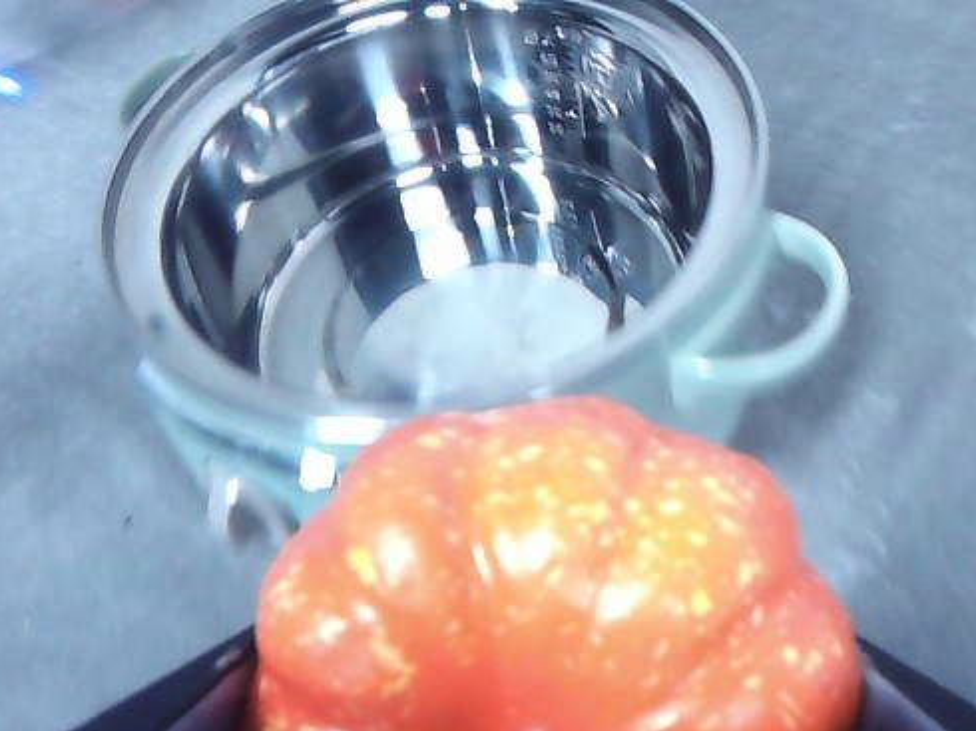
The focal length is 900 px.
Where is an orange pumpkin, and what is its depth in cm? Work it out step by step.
Position in the image: (552, 658)
Endpoints: (255, 678), (859, 673)
Span in pixels = sqrt((859 - 255)^2 + (678 - 673)^2) = 604 px
True span ≈ 6.7 cm
Distance = focal length * true span / span in pixels = 900 * 6.7 / 604 = 10.0 cm
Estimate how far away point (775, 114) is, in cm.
51.8
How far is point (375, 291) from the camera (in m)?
0.448
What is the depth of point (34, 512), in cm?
42.8
